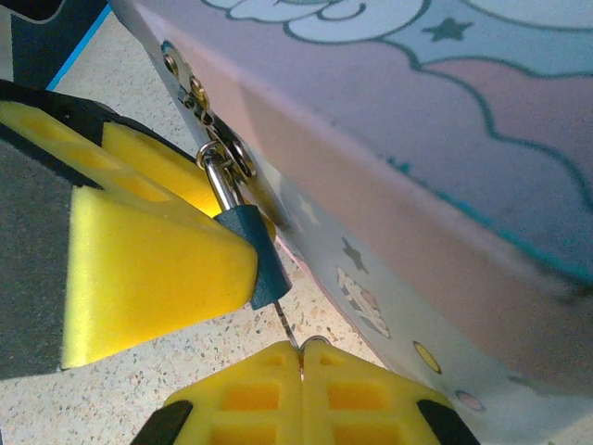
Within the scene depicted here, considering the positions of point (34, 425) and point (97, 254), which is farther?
point (34, 425)

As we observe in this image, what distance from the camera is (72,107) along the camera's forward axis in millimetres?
111

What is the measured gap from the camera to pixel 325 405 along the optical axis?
6.2 cm

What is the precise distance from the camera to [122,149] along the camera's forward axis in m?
0.111

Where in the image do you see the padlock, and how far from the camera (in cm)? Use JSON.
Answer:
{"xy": [260, 255], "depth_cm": 8.6}

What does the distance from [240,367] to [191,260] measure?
2.5cm

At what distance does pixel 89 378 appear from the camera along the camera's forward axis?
0.219m

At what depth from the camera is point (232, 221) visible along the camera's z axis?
8.6 cm

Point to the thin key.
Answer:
(286, 324)

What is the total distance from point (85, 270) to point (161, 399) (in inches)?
5.86

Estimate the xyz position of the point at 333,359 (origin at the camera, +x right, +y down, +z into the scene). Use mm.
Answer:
(8, 29, 80)

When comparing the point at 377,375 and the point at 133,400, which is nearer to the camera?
the point at 377,375

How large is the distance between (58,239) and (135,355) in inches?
6.67

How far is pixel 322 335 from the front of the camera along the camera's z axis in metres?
0.153

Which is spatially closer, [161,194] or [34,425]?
[161,194]

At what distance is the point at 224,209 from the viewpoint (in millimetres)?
90

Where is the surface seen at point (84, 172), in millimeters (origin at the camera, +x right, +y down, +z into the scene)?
(-39, -10, 66)

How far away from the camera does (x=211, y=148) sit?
3.67 inches

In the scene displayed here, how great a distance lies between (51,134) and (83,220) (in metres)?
0.027
